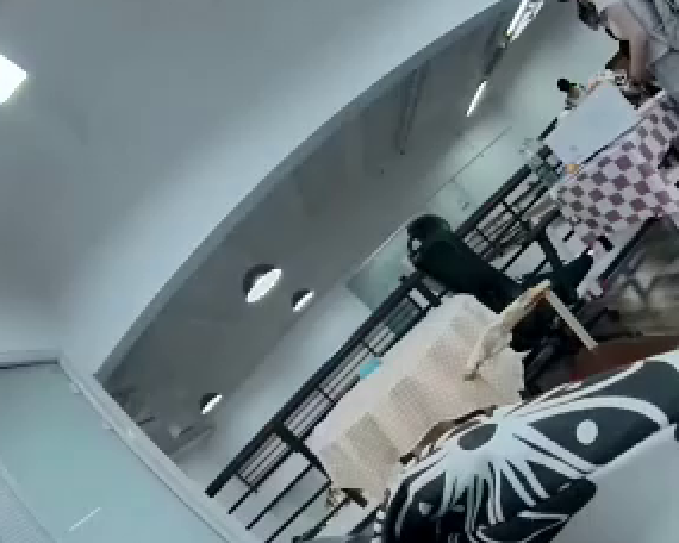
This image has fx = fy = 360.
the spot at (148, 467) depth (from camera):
204.5 centimeters
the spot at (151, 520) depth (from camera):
172.0 centimeters
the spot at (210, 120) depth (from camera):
261.8 centimeters
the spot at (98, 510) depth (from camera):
153.9 centimeters
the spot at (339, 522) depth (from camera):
217.8 centimeters
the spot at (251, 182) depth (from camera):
253.6 centimeters
